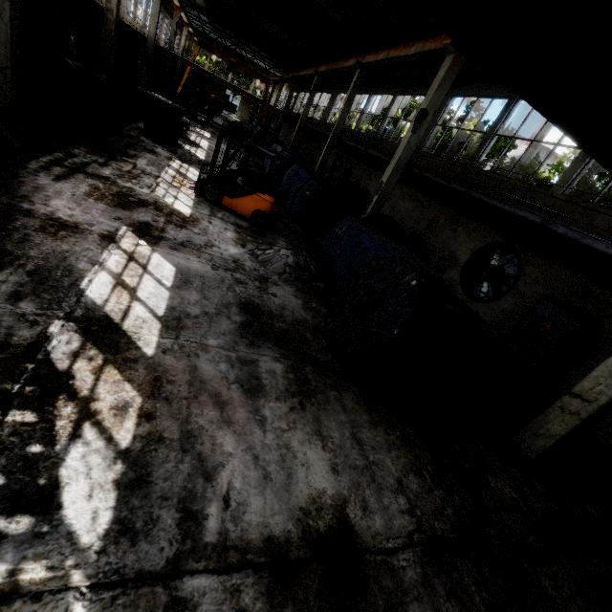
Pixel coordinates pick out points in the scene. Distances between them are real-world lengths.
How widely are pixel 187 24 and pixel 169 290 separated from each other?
45.9 meters

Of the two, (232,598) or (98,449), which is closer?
(232,598)

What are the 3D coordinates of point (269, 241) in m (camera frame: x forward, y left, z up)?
(9.94, 1.20, 2.10)

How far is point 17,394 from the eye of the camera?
307 centimetres

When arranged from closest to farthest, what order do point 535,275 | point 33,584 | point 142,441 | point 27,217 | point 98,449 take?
point 33,584 < point 98,449 < point 142,441 < point 27,217 < point 535,275

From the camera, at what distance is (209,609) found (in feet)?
7.87

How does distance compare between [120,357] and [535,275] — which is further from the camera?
[535,275]

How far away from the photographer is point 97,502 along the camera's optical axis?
8.67 feet

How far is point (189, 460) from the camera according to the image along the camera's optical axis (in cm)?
326

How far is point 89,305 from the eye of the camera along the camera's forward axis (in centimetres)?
443

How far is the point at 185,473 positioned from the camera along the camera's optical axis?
313 cm

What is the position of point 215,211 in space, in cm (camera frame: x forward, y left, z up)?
(1008, 298, 310)

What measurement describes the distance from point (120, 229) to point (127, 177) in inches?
148

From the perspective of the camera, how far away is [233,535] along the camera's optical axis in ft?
9.43

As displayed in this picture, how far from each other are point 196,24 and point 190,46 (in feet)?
20.6

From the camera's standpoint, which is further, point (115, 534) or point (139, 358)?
point (139, 358)

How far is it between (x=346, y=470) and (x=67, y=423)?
10.5 feet

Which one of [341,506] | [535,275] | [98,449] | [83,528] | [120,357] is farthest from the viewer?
[535,275]

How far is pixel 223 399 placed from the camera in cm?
409

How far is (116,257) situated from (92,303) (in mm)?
1504

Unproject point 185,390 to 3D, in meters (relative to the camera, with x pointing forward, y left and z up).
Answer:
(3.95, 1.56, -1.09)

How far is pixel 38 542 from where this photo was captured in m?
2.30

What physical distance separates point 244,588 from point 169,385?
226 centimetres
